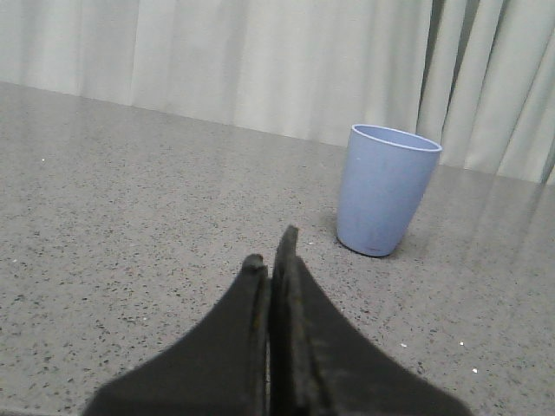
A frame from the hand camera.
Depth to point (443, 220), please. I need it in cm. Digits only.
51.7
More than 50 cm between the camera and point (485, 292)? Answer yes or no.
No
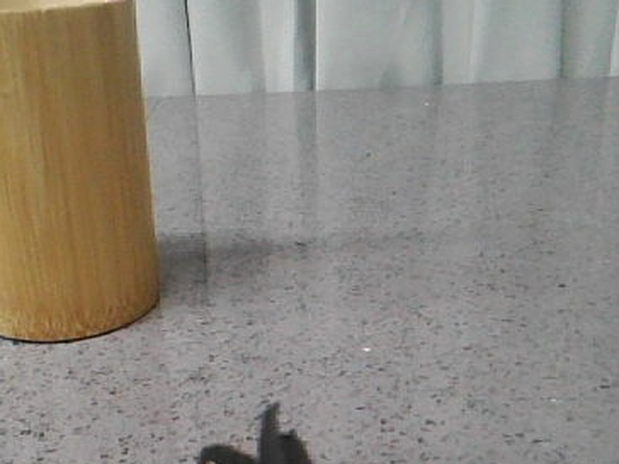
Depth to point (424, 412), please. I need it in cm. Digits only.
28.6
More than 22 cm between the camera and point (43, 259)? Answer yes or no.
Yes
